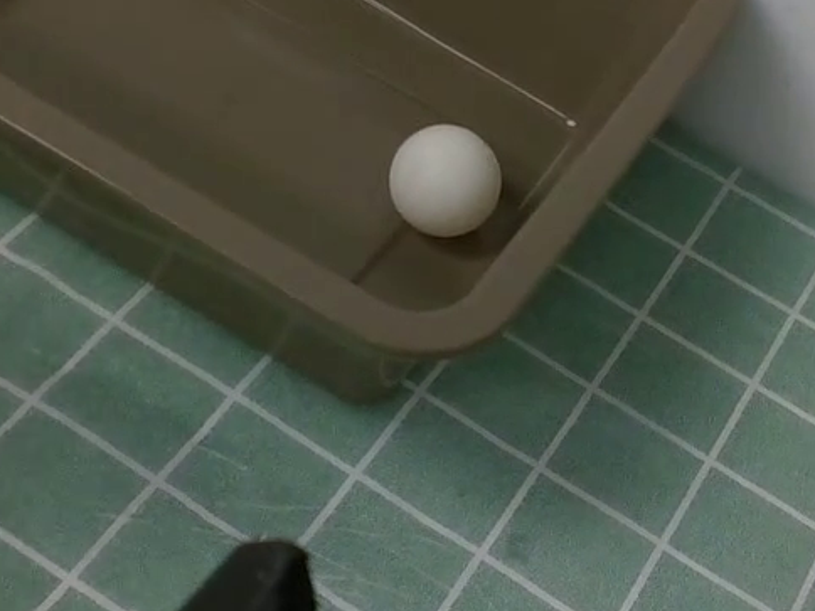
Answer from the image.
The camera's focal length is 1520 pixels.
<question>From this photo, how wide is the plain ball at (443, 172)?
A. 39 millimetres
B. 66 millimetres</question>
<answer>A</answer>
